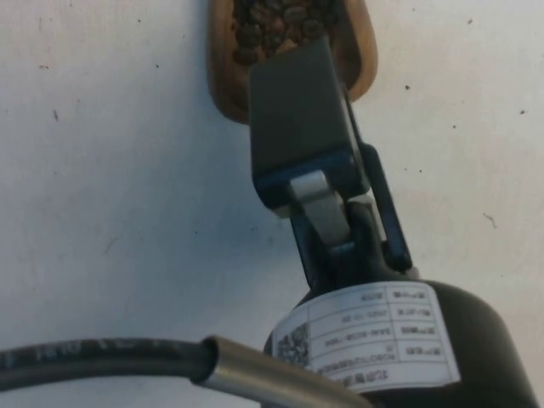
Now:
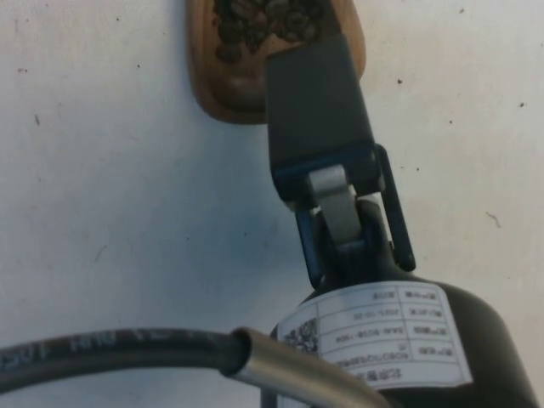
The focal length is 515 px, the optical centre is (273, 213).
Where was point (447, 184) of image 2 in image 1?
[448, 185]
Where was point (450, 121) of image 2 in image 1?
[454, 126]
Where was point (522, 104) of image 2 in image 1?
[523, 112]
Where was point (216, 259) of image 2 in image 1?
[223, 253]
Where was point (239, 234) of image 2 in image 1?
[246, 229]
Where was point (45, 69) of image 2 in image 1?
[66, 66]
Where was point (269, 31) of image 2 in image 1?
[285, 37]
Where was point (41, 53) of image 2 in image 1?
[63, 52]
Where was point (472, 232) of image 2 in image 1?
[469, 232]
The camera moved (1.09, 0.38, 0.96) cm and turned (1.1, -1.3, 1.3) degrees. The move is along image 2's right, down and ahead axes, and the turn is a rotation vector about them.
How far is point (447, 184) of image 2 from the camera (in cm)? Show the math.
Same point in image 1: (448, 185)
Lens distortion: small
With the camera's turn undone = (448, 185) rotated by (-1.1, 1.3, -1.3) degrees = (460, 191)
Disparity in x = 460 − 447 = 13 px
Pixels from centre = 460 − 273 = 187 px
Depth = (focal length × move right − pixels from centre × move ahead) / disparity = (515 × 1.09 − 187 × 0.96) / 13 = (561.35 − 179.52) / 13 = 381.83 / 13 = 29.4 cm
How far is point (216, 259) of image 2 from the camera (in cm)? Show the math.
Same point in image 1: (223, 253)
Lens distortion: small
With the camera's turn undone = (223, 253) rotated by (-1.1, 1.3, -1.3) degrees = (236, 264)
Disparity in x = 236 − 216 = 20 px
Pixels from centre = 236 − 273 = -37 px
Depth = (focal length × move right − pixels from centre × move ahead) / disparity = (515 × 1.09 − (-37) × 0.96) / 20 = (561.35 − (-35.52)) / 20 = 596.87 / 20 = 29.8 cm
